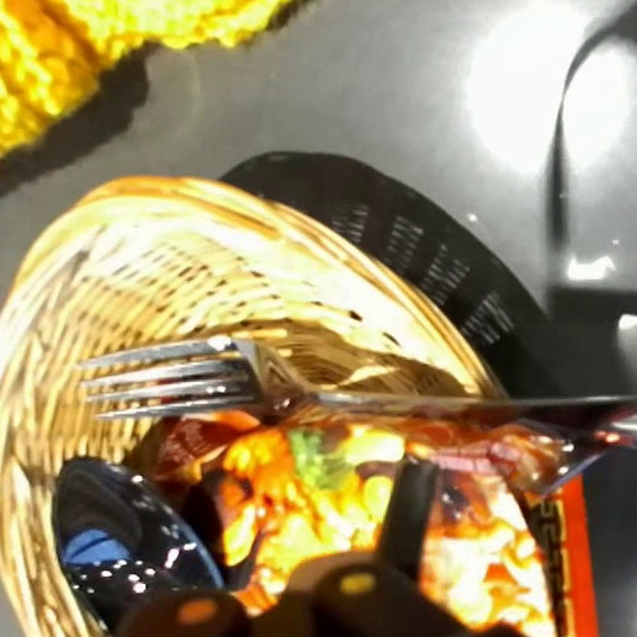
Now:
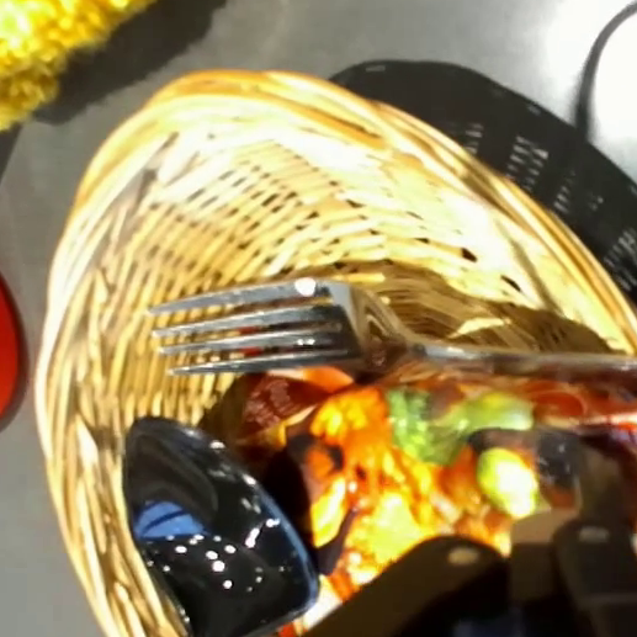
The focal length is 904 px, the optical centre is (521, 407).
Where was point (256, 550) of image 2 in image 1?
[174, 571]
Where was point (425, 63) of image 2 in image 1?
[319, 154]
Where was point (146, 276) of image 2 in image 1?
[75, 336]
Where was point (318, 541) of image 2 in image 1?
[231, 561]
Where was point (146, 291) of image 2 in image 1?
[75, 349]
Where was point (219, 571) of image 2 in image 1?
[140, 592]
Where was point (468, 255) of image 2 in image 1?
[355, 316]
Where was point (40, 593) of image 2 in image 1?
out of view
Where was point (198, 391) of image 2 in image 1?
[120, 433]
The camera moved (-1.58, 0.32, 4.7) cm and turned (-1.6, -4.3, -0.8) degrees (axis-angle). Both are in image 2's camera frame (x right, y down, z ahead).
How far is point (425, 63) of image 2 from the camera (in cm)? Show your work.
Same point in image 1: (319, 154)
Lens distortion: small
Corrected for the turn = (319, 154) rotated by (1.6, 4.3, 0.8) degrees = (392, 128)
Disparity in y = 128 - 63 = 65 px
Pixels from centre = 128 - 407 = -279 px
Depth = (focal length × move down - pixels from centre × move ahead) / disparity = (904 × 0.32 - (-279) × 4.7) / 65 = (289.28 - (-1311.3)) / 65 = 1600.58 / 65 = 24.6 cm
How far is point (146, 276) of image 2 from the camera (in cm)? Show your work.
Same point in image 1: (75, 336)
Lens distortion: small
Corrected for the turn = (75, 336) rotated by (1.6, 4.3, 0.8) degrees = (157, 308)
Disparity in y = 308 - 276 = 32 px
Pixels from centre = 308 - 407 = -99 px
Depth = (focal length × move down - pixels from centre × move ahead) / disparity = (904 × 0.32 - (-99) × 4.7) / 32 = (289.28 - (-465.3)) / 32 = 754.58 / 32 = 23.6 cm
